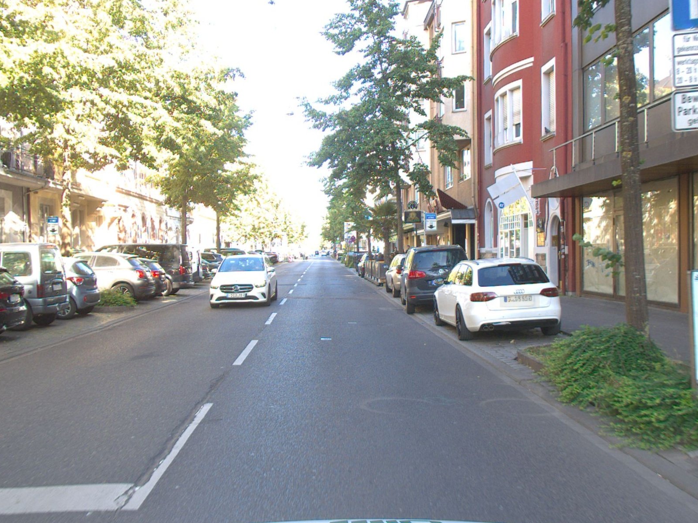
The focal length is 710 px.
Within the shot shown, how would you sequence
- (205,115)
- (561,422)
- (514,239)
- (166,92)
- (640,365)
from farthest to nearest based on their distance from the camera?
(514,239) > (205,115) > (166,92) > (640,365) > (561,422)

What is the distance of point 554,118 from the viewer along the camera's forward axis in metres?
22.4

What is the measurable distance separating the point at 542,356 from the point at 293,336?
215 inches

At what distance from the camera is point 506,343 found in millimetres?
11881

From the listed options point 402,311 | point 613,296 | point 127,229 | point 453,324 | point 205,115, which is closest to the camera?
point 453,324

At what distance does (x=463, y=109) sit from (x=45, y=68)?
25775 mm

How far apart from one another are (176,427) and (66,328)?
10.6 m

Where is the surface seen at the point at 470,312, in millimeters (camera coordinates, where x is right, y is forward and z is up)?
(2136, 12496, -865)

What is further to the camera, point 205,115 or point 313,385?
point 205,115

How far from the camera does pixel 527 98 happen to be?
24931 mm

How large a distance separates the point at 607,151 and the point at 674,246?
3.79 m

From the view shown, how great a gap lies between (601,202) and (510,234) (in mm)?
8871

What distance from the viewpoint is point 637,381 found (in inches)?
253

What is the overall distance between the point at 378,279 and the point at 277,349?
21753 millimetres

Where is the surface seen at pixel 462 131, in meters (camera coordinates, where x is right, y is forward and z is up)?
(5.52, 34.38, 6.03)

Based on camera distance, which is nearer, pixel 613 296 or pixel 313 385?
pixel 313 385

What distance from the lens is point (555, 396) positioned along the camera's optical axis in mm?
7713

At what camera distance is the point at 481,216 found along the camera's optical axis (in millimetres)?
32685

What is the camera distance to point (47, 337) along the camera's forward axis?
46.4 feet

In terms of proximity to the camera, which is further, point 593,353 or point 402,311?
point 402,311

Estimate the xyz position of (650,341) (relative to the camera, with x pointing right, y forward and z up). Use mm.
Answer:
(3349, 7864, -847)

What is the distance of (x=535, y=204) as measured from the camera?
24318 millimetres

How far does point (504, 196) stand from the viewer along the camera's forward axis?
24.0 meters
